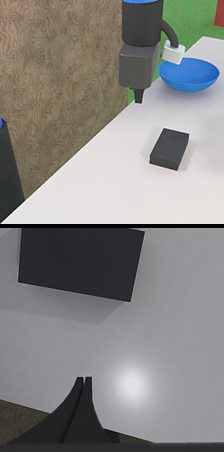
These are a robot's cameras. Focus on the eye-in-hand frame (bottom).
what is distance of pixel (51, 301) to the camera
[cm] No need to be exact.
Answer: Pixel (51, 301) sits about 22 cm away.
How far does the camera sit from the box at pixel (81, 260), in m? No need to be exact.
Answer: About 0.19 m from the camera.
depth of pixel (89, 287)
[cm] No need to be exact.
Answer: Looks like 19 cm.
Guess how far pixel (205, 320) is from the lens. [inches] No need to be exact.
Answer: Maybe 9 in.
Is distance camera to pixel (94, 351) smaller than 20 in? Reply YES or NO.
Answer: YES
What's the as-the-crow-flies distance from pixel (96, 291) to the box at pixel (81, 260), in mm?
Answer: ~29 mm
